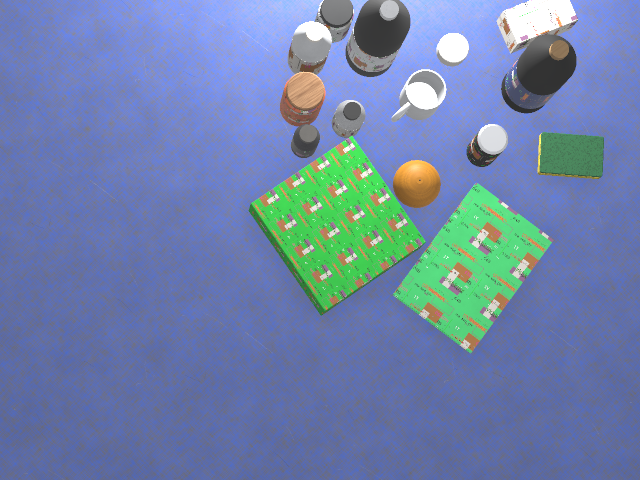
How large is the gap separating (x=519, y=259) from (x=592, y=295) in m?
0.146

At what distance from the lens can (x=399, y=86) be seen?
3.526m

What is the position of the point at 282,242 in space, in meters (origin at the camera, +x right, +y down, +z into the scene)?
(-0.064, 0.004, 3.385)

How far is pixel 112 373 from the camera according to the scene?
134.53 inches

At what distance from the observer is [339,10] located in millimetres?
3413

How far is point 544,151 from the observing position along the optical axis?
11.495 ft

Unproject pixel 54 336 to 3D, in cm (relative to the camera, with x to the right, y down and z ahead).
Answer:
(-45.7, 16.6, 341.8)

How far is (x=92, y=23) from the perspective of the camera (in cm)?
349.8

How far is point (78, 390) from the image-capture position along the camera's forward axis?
3409 mm

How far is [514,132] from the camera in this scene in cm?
353.1

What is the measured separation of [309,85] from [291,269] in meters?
0.323

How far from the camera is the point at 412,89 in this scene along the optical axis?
352.3cm

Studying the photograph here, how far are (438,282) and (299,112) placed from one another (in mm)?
389

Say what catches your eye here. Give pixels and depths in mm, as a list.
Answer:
- sponge (570, 155): 3506 mm

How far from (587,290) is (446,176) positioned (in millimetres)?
320
